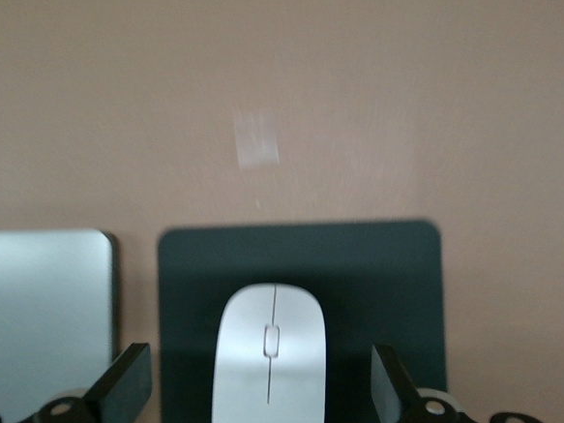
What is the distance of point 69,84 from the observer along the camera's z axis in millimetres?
222

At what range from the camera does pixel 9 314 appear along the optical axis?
0.21m

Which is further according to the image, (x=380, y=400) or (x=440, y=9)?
(x=440, y=9)

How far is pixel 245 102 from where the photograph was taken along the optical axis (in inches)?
8.57

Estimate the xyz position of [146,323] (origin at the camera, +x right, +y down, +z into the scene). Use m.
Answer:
(-0.077, 0.064, 0.214)

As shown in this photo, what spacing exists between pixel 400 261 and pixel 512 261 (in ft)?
0.21

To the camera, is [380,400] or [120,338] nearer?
[380,400]

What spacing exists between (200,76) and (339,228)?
11.9cm

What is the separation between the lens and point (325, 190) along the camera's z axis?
0.701ft

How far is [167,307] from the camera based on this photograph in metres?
0.21

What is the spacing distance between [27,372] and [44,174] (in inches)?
4.36

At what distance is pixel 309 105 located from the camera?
0.22 m

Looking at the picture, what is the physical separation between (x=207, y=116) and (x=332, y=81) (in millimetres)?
75

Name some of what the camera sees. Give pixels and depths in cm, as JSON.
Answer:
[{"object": "mouse", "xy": [270, 363], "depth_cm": 17.9}]

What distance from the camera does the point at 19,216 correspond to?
219 mm

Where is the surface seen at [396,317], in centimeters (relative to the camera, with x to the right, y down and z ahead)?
(6.4, 6.0, 20.9)

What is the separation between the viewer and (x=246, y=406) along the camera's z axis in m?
0.18
